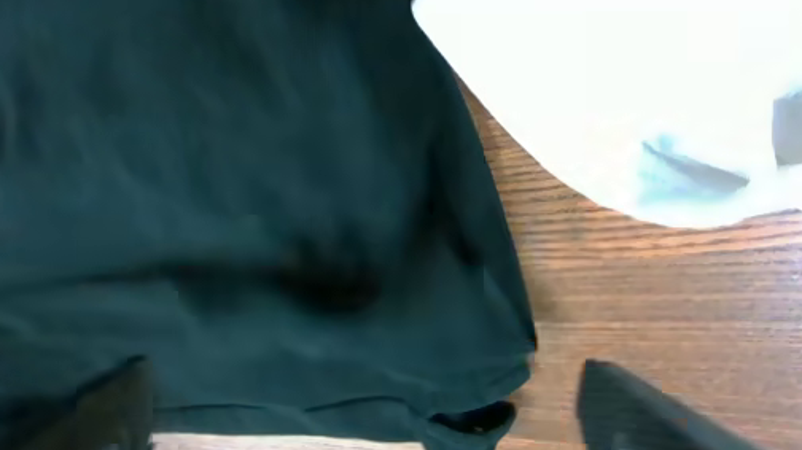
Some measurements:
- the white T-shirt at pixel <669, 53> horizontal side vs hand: right
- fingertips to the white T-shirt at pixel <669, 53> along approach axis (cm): 5.9
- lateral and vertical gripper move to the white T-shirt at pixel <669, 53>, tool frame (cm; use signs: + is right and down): (7.2, -5.0)
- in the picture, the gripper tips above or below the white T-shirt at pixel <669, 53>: below
